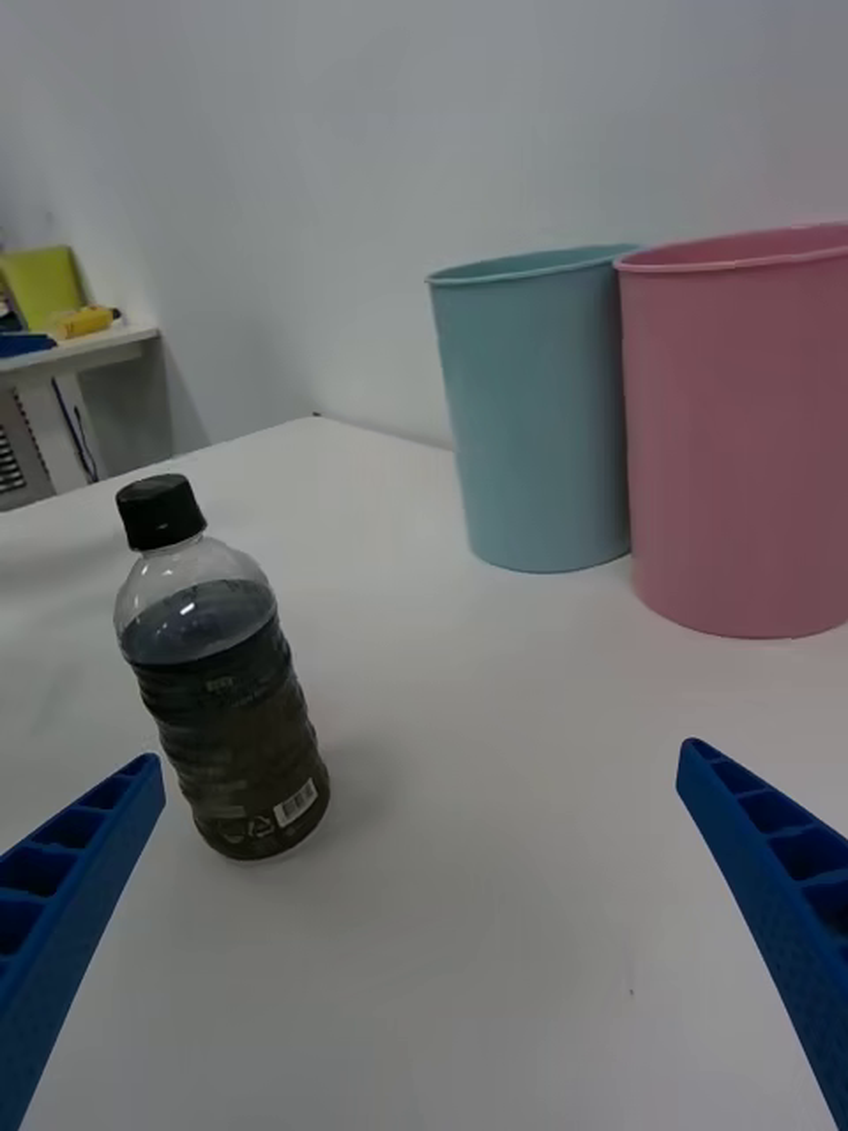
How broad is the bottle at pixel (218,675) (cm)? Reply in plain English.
From the image, the width of the bottle at pixel (218,675) is estimated at 6.5 cm.
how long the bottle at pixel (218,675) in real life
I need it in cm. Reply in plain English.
The length of the bottle at pixel (218,675) is about 18.4 cm.
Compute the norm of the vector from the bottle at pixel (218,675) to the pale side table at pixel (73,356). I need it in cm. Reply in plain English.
In the real scene, the bottle at pixel (218,675) and the pale side table at pixel (73,356) are separated by 156.6 cm, point to point.
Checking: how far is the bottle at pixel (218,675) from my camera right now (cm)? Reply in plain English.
The bottle at pixel (218,675) sits 28.5 cm from the camera.
